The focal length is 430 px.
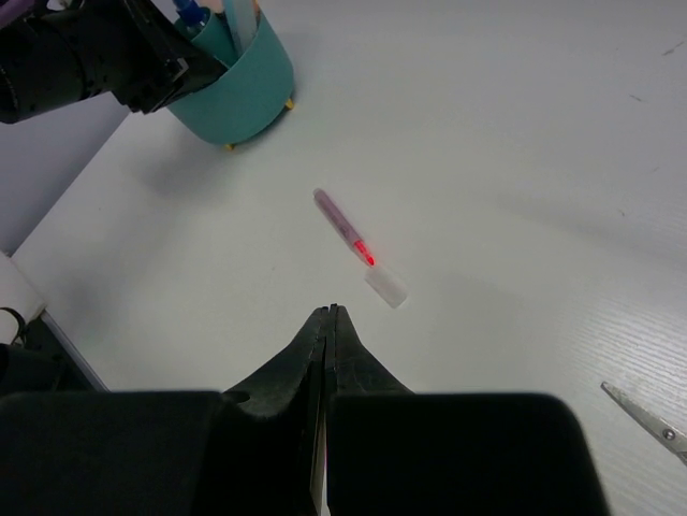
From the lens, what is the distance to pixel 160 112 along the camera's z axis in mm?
617

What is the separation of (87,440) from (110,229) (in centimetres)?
58.0

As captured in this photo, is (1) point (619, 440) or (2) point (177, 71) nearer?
(1) point (619, 440)

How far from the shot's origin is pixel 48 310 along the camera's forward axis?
0.51 meters

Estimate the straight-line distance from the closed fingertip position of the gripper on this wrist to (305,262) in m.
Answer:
0.24

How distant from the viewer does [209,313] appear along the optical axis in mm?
408

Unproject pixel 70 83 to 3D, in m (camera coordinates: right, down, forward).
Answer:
(-0.191, -0.123, 0.291)

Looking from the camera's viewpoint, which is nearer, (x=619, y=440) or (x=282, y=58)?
(x=619, y=440)

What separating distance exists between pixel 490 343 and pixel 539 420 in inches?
11.03

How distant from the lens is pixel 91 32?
29.9 centimetres

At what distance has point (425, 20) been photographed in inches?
18.63

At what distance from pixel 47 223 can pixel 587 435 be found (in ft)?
2.28

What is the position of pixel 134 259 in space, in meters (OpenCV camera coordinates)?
(-0.245, -0.002, 0.490)

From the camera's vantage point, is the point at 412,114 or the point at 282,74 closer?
the point at 412,114

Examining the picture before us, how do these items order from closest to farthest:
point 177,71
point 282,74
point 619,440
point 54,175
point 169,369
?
point 619,440 → point 177,71 → point 169,369 → point 282,74 → point 54,175

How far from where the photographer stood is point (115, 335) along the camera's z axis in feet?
1.46

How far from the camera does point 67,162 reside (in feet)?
2.10

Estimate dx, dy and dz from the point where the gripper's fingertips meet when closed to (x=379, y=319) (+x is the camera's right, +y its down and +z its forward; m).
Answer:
(0.032, 0.027, 0.187)

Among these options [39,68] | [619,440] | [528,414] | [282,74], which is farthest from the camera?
[282,74]

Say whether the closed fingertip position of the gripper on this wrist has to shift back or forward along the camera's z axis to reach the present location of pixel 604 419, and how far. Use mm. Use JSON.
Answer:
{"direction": "forward", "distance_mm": 101}

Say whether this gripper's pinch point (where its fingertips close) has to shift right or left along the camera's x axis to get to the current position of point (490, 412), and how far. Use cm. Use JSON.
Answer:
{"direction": "right", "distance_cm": 1.6}

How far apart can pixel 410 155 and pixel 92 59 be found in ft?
0.86

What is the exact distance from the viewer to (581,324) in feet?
0.91

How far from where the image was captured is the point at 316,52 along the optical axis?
0.53m

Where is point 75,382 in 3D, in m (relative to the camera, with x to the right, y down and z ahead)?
(-0.280, 0.125, 0.435)

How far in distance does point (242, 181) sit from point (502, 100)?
0.28 m

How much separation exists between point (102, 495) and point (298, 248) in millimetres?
372
